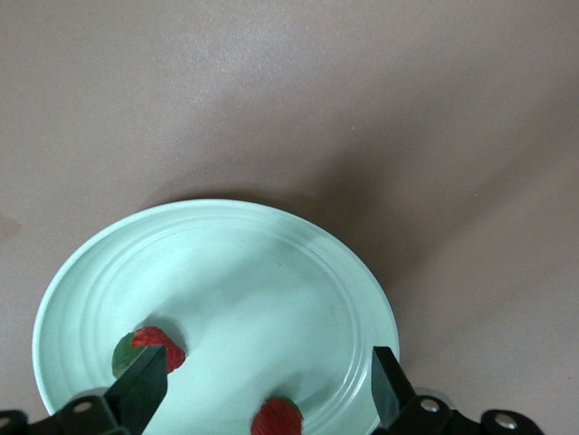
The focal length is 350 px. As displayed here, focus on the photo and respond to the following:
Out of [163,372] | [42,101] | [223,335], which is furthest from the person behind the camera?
[223,335]

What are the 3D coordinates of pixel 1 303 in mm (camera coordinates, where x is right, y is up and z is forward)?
(-169, -47, 202)

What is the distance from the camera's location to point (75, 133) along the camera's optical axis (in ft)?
0.584

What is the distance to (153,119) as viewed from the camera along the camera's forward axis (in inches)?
7.03

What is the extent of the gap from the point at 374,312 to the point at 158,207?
0.127m

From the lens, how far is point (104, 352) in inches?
8.02

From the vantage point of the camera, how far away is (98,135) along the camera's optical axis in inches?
7.04

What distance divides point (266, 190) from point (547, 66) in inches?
6.38

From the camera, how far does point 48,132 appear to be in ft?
0.581

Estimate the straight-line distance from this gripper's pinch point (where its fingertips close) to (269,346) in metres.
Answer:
0.050

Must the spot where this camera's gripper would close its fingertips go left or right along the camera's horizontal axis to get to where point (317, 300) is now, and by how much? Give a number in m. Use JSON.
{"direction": "right", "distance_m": 0.025}

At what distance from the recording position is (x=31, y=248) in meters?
0.194

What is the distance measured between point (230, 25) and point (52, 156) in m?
0.113

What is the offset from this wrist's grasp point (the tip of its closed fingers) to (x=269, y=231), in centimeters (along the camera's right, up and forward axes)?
(-0.2, 5.7, 2.0)

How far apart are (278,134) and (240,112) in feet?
0.073

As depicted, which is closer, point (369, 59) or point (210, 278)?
point (369, 59)

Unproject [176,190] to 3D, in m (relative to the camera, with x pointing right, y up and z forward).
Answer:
(-0.062, 0.017, 0.189)

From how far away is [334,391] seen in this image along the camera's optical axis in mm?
221

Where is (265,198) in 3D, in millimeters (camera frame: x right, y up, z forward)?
(-15, 13, 193)

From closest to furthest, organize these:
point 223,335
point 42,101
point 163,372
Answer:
point 163,372, point 42,101, point 223,335

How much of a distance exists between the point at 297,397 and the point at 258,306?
0.227 feet

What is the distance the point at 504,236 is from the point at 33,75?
268 millimetres

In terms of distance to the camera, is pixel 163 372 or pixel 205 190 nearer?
pixel 163 372

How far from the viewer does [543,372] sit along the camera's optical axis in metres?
0.239

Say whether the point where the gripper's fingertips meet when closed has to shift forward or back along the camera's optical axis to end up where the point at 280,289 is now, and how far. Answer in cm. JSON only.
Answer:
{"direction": "forward", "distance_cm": 3.8}

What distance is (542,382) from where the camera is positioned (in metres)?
0.241

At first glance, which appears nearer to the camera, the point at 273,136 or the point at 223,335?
the point at 273,136
